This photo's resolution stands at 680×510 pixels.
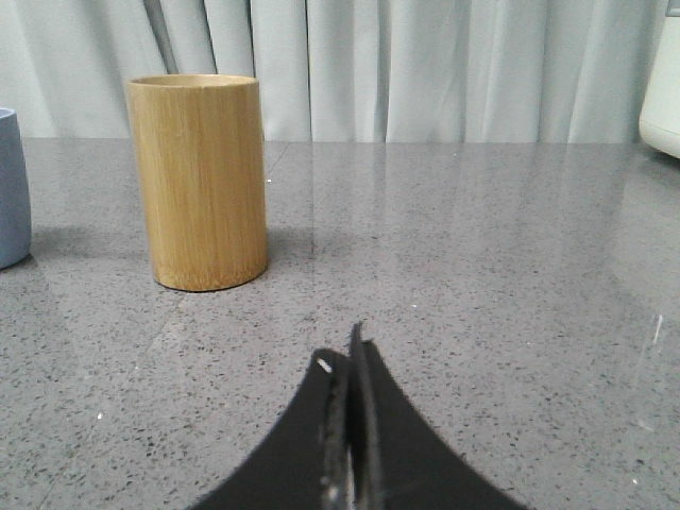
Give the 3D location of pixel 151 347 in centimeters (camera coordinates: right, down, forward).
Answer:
(-10.1, 5.8, 28.8)

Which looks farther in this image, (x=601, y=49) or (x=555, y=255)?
(x=601, y=49)

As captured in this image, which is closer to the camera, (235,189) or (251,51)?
(235,189)

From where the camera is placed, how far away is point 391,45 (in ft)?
2.336

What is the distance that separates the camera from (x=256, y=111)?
13.06 inches

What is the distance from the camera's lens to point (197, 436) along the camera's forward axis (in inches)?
8.95

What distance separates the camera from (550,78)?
70.7cm

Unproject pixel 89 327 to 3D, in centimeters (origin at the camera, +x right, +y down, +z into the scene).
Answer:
(-14.4, 5.0, 30.8)

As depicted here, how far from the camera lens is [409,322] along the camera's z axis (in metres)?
0.310

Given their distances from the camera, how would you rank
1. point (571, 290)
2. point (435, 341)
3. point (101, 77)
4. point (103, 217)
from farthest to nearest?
point (101, 77)
point (103, 217)
point (571, 290)
point (435, 341)

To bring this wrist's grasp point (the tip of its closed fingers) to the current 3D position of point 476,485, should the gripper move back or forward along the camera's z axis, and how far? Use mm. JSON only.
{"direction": "back", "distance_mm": 51}

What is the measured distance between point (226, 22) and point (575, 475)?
0.682 metres

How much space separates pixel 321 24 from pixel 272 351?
0.543 m

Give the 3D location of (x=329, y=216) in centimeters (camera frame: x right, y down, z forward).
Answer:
(-0.6, -2.4, 47.7)

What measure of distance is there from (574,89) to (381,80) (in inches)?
10.13

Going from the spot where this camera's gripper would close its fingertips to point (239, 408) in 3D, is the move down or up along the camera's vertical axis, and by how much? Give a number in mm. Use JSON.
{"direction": "down", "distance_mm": 45}

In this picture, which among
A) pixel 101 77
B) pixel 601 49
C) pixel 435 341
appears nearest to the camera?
pixel 435 341

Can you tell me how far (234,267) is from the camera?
345mm

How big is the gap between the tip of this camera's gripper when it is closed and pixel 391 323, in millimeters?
195

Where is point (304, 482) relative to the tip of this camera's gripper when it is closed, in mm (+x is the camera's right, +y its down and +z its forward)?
(-7, -2, -50)

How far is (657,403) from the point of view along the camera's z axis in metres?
0.244

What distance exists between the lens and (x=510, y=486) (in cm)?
20.2

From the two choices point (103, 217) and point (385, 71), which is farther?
point (385, 71)

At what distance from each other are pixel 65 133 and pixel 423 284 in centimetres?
66.0

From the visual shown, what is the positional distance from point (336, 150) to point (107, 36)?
0.352 m

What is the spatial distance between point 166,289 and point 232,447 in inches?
6.12

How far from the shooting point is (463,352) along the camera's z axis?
0.926ft
